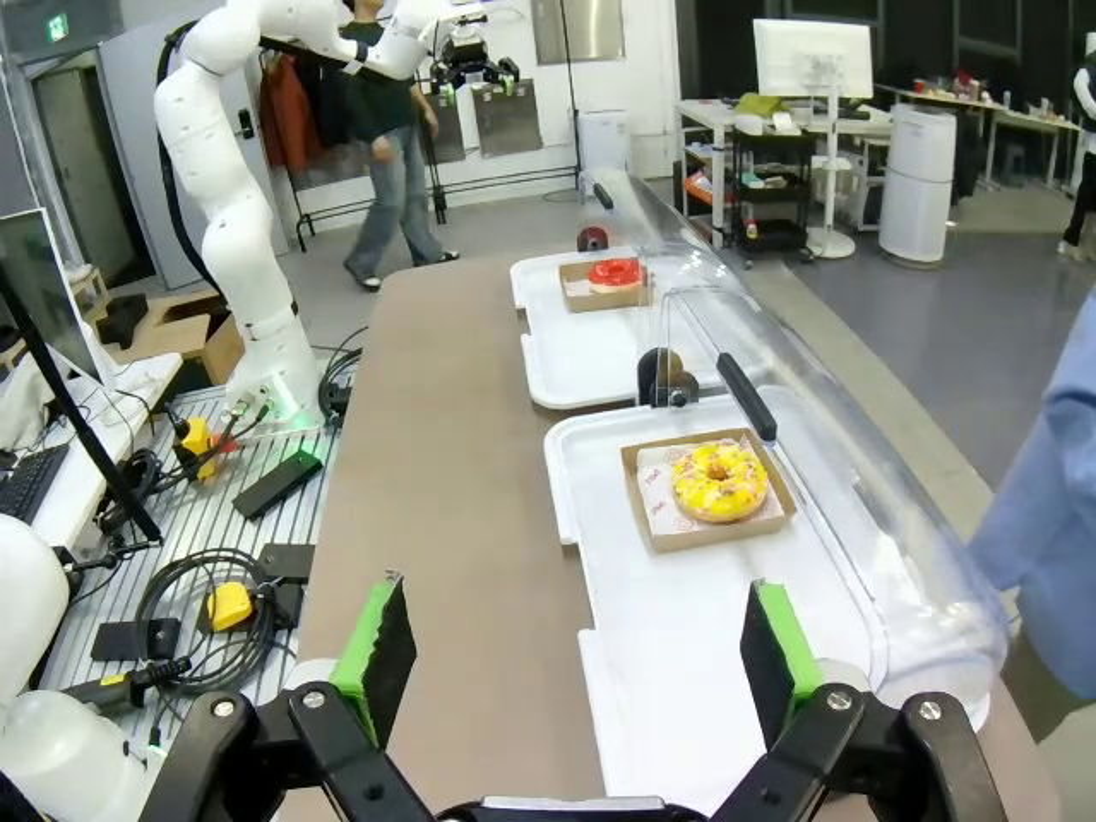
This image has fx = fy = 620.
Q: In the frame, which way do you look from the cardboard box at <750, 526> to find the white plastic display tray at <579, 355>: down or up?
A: up
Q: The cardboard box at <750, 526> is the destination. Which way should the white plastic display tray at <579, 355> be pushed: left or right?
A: right
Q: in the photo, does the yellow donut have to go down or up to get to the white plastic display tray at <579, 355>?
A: up
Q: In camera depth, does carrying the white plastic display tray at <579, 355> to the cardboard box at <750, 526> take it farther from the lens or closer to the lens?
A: closer
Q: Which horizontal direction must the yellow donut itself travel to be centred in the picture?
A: left
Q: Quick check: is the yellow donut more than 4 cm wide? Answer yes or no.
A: yes
